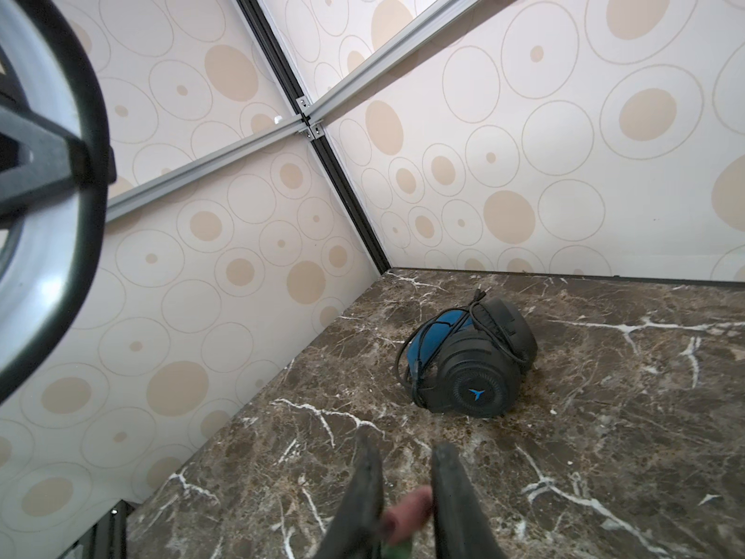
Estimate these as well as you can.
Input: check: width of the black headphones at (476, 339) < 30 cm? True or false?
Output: True.
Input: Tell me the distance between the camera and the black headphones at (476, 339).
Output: 37.4 cm.
